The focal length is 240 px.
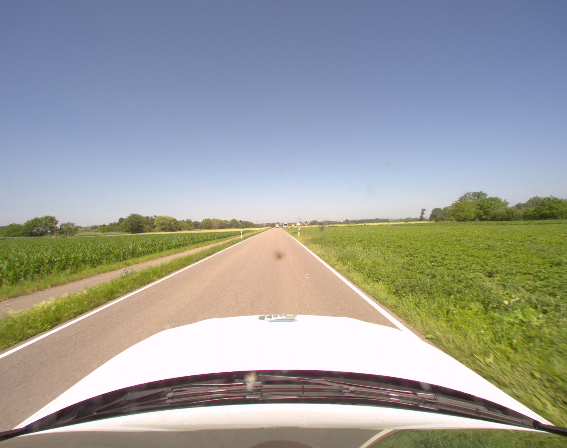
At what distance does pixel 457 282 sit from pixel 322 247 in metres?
8.65

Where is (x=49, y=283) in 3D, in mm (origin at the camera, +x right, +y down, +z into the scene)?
(-8158, 2045, 8032)

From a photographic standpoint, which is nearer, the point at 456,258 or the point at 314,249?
the point at 456,258

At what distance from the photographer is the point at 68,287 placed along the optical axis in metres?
7.96

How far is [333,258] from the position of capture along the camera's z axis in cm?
958

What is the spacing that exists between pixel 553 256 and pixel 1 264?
67.8 ft

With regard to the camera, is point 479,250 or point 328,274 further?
point 479,250

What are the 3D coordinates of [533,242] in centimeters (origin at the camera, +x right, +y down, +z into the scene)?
(1409, 103, 1412)

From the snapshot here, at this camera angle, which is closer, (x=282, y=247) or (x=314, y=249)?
(x=314, y=249)

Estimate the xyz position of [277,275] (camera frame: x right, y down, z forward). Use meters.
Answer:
(-0.19, 1.53, 7.14)

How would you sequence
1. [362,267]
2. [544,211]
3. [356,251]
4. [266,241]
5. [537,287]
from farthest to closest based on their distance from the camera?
[544,211] > [266,241] > [356,251] > [362,267] > [537,287]

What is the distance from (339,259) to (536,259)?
653cm

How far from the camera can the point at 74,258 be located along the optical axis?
1133 cm

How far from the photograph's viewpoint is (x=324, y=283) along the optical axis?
624cm

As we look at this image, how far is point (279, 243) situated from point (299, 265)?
1011cm

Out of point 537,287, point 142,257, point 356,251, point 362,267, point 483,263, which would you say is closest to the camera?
point 537,287

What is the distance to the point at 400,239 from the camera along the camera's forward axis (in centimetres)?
1955

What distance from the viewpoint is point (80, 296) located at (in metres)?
5.18

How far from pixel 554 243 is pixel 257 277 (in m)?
16.7

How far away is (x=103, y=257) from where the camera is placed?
12102 mm

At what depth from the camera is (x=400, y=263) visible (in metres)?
8.64

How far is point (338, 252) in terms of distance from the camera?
1112cm

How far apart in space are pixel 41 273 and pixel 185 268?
5531mm
